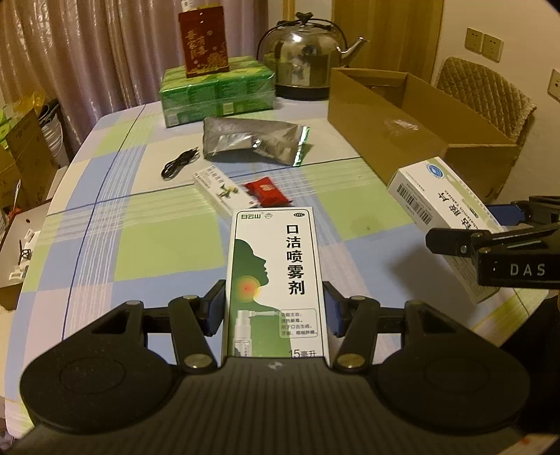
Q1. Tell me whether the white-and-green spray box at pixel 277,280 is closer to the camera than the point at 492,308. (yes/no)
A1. yes

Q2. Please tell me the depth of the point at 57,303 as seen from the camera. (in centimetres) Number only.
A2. 23.9

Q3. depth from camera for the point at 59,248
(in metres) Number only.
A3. 0.302

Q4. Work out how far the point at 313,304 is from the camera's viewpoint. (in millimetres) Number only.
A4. 132

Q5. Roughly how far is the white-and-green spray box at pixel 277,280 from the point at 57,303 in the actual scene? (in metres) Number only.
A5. 0.308

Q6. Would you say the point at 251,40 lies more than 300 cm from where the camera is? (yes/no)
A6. no

